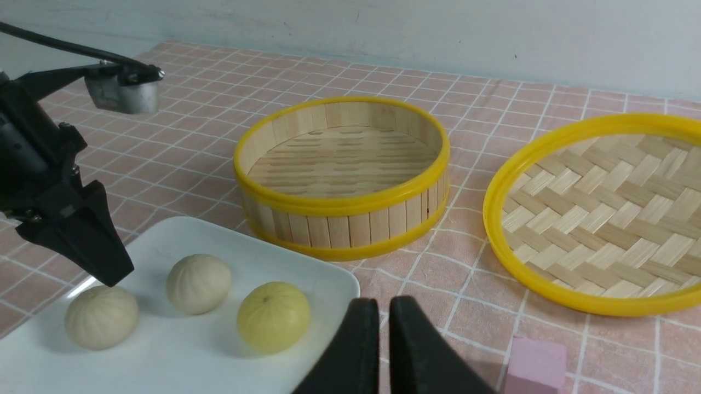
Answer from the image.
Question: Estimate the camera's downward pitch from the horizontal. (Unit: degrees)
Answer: 35

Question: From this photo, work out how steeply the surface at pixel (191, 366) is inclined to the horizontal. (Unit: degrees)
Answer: 1

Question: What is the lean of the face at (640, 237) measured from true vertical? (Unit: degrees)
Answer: 71

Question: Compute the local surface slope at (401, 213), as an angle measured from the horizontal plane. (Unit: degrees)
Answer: 89

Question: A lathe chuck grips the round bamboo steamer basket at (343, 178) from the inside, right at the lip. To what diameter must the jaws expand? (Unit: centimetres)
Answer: 21.8

